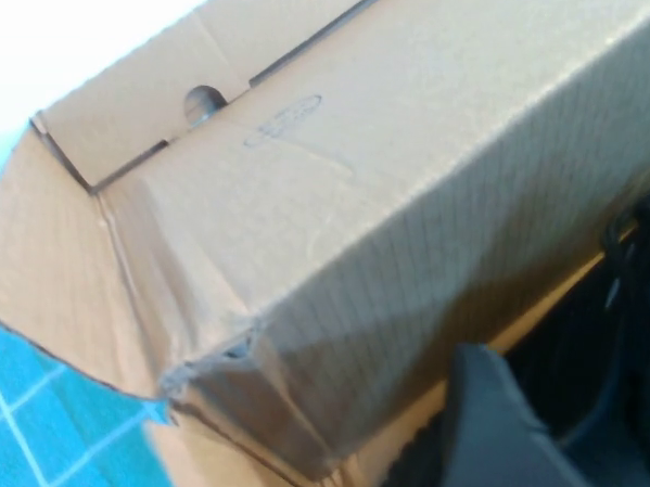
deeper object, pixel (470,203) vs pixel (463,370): pixel (470,203)
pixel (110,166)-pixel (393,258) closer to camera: pixel (393,258)
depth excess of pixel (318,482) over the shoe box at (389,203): 10 centimeters
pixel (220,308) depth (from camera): 13 centimeters
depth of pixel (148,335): 13 centimeters
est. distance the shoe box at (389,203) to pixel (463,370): 4 centimeters
